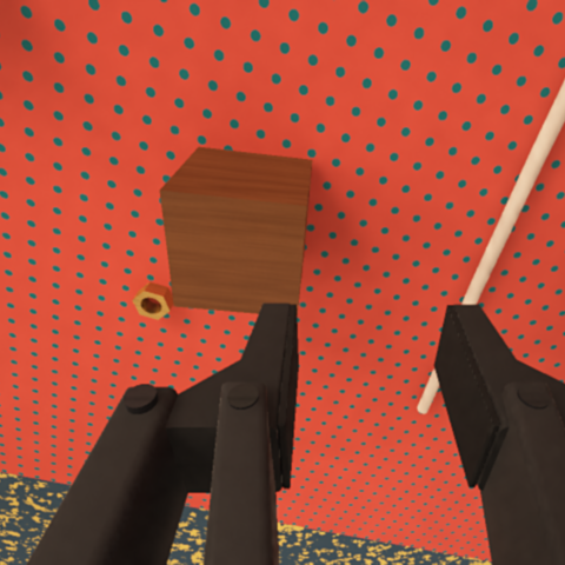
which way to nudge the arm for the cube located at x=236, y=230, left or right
left
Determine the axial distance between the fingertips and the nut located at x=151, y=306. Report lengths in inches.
2.8 in
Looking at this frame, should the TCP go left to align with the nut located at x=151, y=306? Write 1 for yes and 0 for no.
1
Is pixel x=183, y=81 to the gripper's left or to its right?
left
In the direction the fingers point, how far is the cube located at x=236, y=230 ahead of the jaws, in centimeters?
3.5 cm
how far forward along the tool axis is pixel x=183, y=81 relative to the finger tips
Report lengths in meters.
0.074 m
